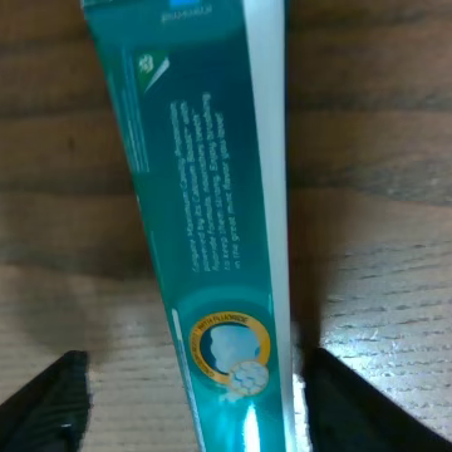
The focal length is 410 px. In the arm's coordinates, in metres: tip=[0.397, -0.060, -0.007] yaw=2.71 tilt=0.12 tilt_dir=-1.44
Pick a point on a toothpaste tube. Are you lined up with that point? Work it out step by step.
Toothpaste tube: at (191, 52)
Spot straight below the gripper: (183, 370)
Gap right in the picture ≈ 0.002 m
Gap up in the picture ≈ 0.067 m
Picture right, in the arm's axes = (cos(yaw), sin(yaw)) = (cos(2.71), sin(2.71)) = (-0.908, 0.418)
Picture up, in the arm's axes = (-sin(yaw), cos(yaw)) = (-0.418, -0.908)
Move = gap right × picture right + gap up × picture up = 0.002 × (-0.908, 0.418) + 0.067 × (-0.418, -0.908) = (-0.030, -0.060) m
New position = tip + move = (0.397, -0.060) + (-0.030, -0.060) = (0.367, -0.120) m
Distance to move = √((-0.030)² + (-0.060)²) = 0.067 m
Lined up (within 0.02 m)? 0.067 ≥ 0.02, so no
